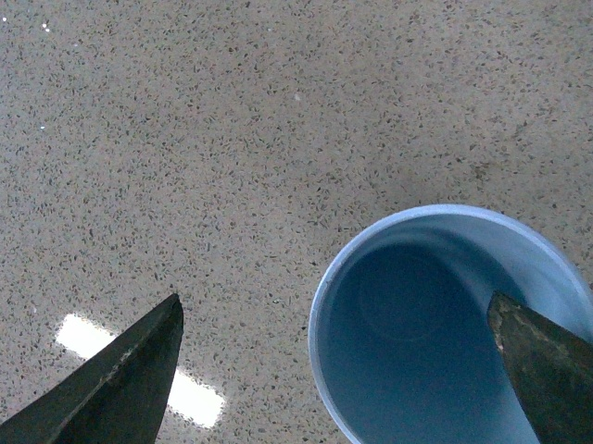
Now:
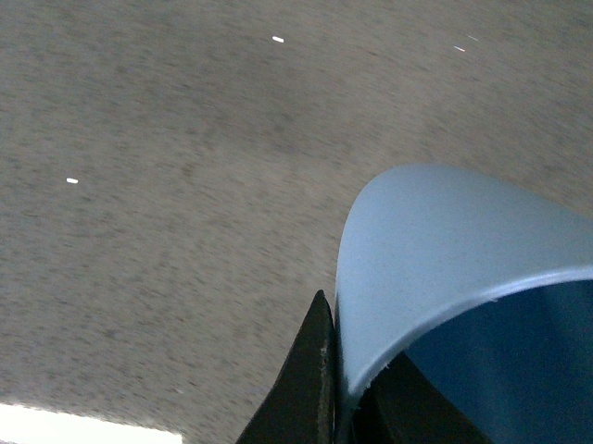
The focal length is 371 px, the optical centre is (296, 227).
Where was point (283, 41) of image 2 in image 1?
out of view
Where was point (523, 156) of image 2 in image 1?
out of view
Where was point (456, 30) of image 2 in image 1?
out of view
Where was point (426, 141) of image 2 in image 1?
out of view
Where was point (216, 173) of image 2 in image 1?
[535, 178]
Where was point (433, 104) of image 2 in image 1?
out of view
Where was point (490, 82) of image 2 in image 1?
out of view
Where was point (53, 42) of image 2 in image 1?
out of view
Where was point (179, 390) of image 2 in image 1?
out of view
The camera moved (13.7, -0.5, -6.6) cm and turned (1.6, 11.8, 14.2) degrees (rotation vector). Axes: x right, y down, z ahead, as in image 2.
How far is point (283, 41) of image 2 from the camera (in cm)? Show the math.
Same point in image 1: out of view, so can't triangulate
Depth ≈ 30.0 cm
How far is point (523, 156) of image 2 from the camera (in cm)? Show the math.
Same point in image 1: out of view, so can't triangulate
Depth ≈ 29.3 cm
